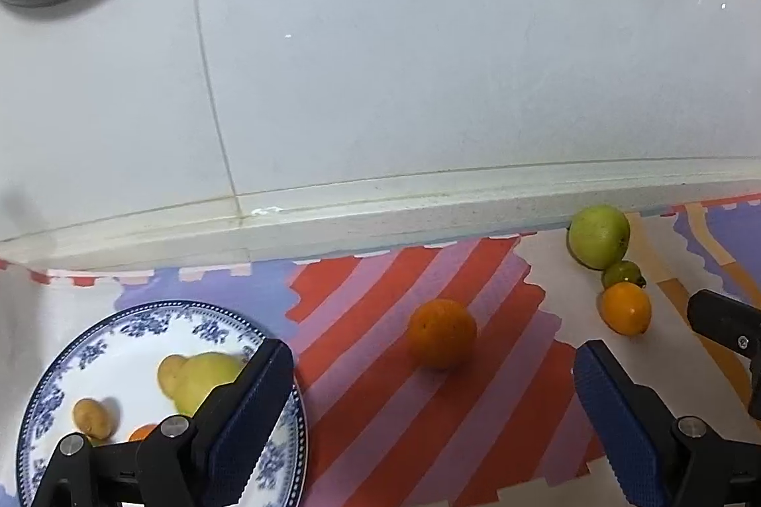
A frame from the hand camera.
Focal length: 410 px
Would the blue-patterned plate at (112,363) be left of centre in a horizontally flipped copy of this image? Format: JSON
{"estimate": "no"}
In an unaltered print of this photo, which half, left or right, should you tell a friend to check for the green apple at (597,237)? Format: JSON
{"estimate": "right"}
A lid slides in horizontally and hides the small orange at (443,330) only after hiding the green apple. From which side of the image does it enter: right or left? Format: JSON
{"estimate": "right"}
